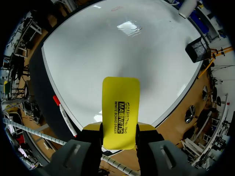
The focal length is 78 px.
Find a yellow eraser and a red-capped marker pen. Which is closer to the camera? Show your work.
Yellow eraser: pixel (120, 109), depth ≈ 9.1 cm
Red-capped marker pen: pixel (65, 116), depth ≈ 19.3 cm
Depths: 9.1 < 19.3
Closer: yellow eraser
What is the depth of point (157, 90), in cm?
19.8
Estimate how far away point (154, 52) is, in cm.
19.6
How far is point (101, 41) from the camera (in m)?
0.195
